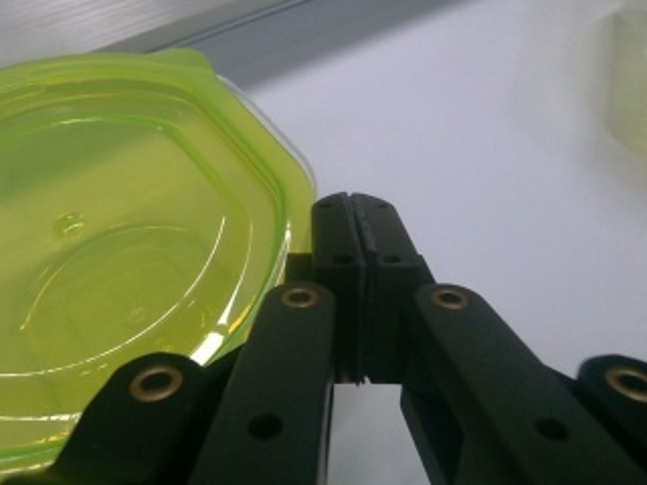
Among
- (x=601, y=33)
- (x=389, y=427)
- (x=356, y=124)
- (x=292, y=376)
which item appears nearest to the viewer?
(x=292, y=376)

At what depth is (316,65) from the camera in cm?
21.6

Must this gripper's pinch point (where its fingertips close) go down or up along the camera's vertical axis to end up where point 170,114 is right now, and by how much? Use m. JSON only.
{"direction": "up", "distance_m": 0.055}

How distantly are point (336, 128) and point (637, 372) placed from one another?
159 millimetres

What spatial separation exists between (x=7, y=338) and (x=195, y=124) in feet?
0.338

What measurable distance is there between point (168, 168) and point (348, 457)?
0.411 ft

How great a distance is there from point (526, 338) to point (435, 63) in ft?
0.476

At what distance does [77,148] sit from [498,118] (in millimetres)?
188

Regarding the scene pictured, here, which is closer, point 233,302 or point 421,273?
point 421,273

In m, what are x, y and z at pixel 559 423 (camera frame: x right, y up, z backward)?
(0.028, -0.022, -0.052)

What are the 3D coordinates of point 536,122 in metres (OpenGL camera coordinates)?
(0.104, 0.059, -0.215)

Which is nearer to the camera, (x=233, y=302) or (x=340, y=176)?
(x=233, y=302)

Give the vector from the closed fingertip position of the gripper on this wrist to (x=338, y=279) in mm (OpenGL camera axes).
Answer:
(-6, -5, 25)

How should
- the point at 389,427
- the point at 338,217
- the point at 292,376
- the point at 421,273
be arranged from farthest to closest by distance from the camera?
the point at 389,427
the point at 338,217
the point at 421,273
the point at 292,376

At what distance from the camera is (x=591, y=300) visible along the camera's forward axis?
172 millimetres

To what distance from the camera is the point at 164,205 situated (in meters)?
0.168

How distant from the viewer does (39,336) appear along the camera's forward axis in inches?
5.12

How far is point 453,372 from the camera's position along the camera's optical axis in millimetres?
62

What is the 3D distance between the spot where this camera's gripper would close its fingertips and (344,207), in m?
0.015

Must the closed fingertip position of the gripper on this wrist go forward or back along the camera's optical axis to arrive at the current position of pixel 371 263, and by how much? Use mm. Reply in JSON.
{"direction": "back", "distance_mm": 23}

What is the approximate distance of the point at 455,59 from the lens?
9.07 inches

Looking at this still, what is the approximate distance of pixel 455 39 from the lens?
0.784ft

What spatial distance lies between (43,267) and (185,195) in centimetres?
5.5

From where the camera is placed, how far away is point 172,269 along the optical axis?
15.6 cm

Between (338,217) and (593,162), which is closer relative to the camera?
(338,217)

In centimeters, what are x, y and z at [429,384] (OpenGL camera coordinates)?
(1.8, -2.4, -7.5)

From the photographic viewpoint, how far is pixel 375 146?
0.196 m
